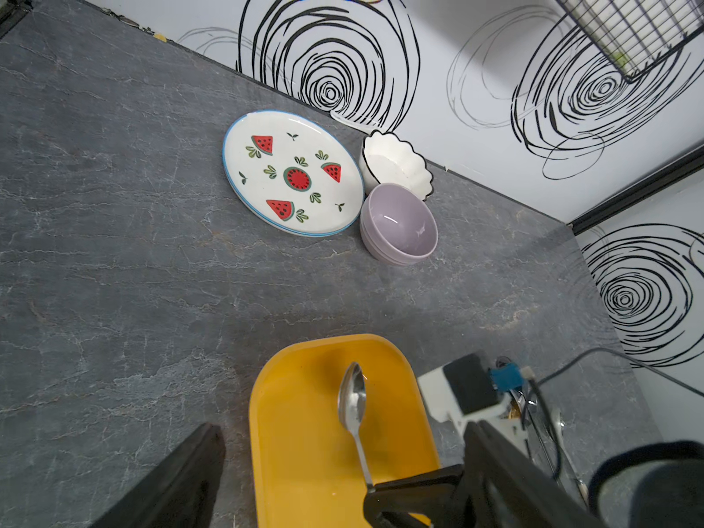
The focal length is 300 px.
<question>How far away does pixel (329, 416) sit from the point where this was shot? A rough figure will do.</question>
<answer>Maybe 305 millimetres.</answer>
<question>How much distance separates the camera from pixel (38, 192)? A rough figure will do.</question>
<answer>275 millimetres, roughly.</answer>
<question>Report the depth difference of pixel (687, 210) with respect to pixel (390, 276). A rough figure will do.</question>
<answer>236 millimetres farther.</answer>
<question>Please report the distance between the lens and pixel (690, 125). A rough figure will do.</question>
<answer>Around 632 millimetres.</answer>
<question>Between pixel (690, 125) and pixel (687, 210), what's the distance? A rough figure will do.</question>
<answer>That's roughly 168 millimetres.</answer>
